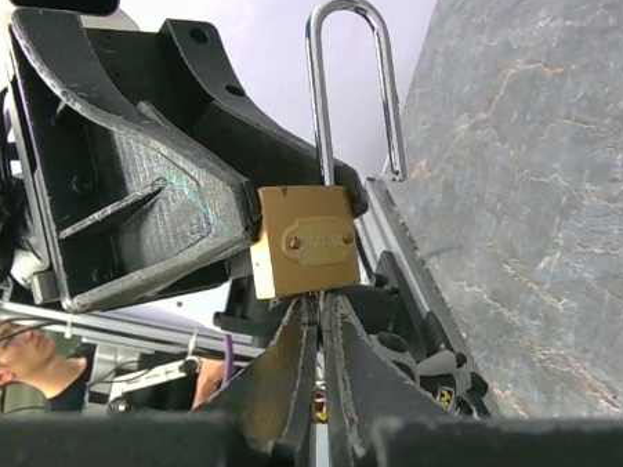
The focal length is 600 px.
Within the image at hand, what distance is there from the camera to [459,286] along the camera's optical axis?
431 mm

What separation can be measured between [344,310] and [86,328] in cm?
79.2

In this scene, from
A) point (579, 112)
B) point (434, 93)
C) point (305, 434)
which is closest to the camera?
point (305, 434)

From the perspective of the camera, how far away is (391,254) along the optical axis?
1.969ft

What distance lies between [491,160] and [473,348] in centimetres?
13.5

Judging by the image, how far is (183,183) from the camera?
0.153 meters

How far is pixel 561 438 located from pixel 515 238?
13.68 inches

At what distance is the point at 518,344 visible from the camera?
0.332m

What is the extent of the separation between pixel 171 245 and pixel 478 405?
10.42 inches

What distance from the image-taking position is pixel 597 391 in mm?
257

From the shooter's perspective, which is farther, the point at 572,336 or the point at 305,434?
the point at 572,336

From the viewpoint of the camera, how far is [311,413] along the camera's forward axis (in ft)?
0.261

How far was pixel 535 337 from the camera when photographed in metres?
0.317

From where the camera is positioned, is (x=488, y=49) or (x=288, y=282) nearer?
(x=288, y=282)

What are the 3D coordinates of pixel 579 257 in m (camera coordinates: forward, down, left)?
(0.293, 0.012, -0.134)

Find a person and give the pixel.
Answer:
(13,344)

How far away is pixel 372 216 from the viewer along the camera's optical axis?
0.732 meters

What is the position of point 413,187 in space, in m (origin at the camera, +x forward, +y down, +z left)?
(0.591, -0.046, -0.102)
